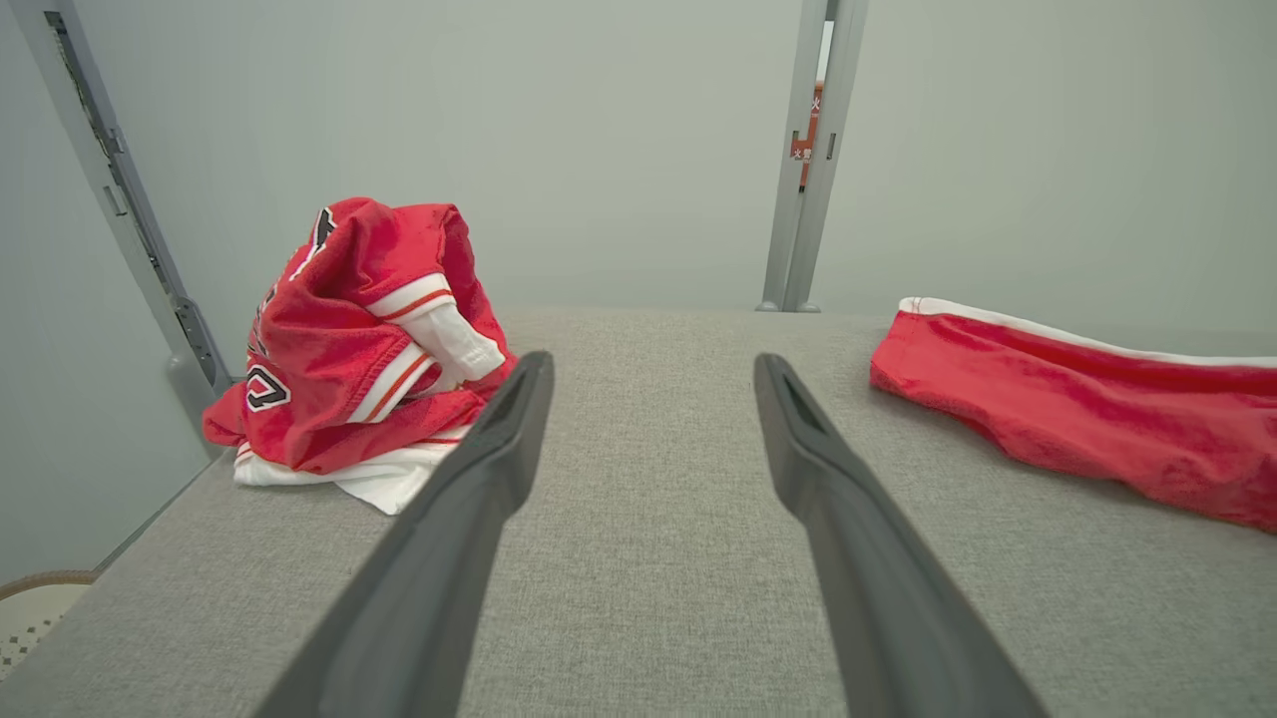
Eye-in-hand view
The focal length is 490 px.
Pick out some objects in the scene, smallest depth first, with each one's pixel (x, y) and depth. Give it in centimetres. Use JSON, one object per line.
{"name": "red sports jersey", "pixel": [379, 334], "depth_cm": 25.5}
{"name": "red cloth", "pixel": [1101, 358], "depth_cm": 32.1}

